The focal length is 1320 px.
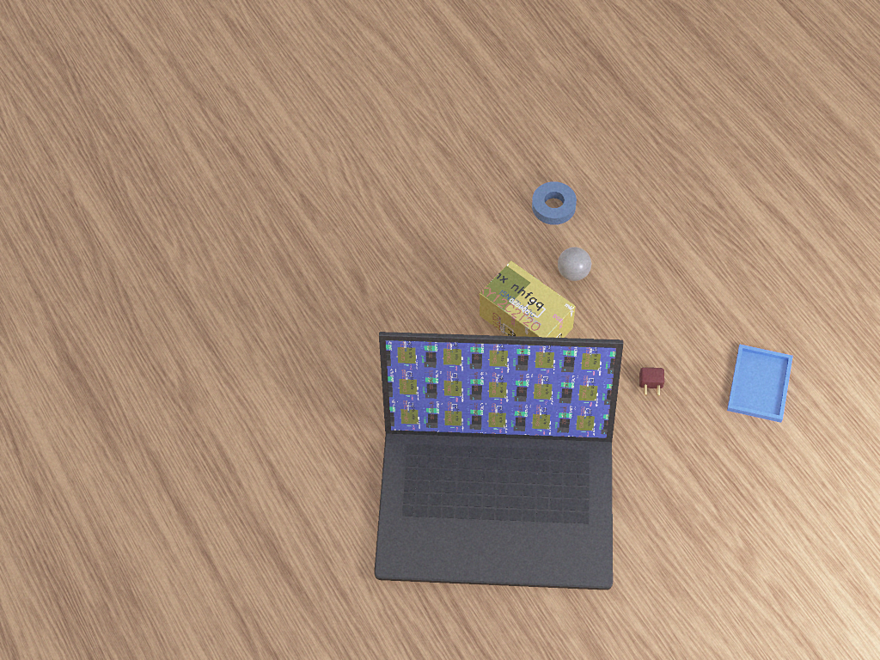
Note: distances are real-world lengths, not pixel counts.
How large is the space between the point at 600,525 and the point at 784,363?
0.39 meters

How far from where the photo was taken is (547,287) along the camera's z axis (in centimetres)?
196.5

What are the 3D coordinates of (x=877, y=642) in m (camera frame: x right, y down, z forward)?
(0.587, 0.419, 1.766)

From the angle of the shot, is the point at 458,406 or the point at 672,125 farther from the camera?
the point at 672,125

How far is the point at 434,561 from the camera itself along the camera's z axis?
1.83m

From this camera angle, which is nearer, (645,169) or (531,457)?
(531,457)

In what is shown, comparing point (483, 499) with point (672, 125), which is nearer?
point (483, 499)

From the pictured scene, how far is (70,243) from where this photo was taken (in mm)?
2115

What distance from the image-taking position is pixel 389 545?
72.50 inches

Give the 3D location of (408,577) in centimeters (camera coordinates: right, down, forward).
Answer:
(-4.3, 34.2, 181.8)

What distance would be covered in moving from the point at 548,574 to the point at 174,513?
540mm

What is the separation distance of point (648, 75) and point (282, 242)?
0.69 metres

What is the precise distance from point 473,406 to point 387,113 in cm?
60.5

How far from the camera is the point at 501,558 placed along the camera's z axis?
71.93 inches

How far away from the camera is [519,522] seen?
6.072 ft

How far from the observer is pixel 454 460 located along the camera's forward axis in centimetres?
189.9

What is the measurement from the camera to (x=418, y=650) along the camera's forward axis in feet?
5.84
